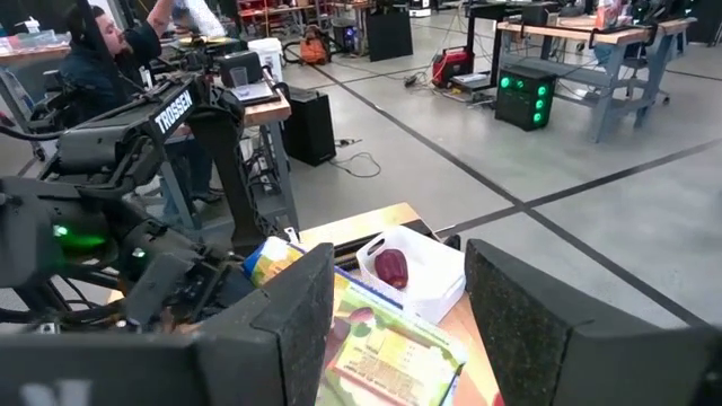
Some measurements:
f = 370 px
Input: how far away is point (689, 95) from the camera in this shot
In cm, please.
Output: 369
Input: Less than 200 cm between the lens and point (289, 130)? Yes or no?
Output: no
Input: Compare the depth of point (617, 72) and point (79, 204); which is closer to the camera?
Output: point (79, 204)
